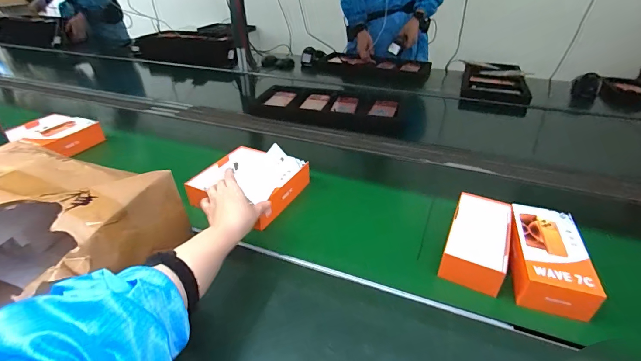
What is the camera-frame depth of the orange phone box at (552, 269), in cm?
52.8
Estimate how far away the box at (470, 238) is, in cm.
56.1
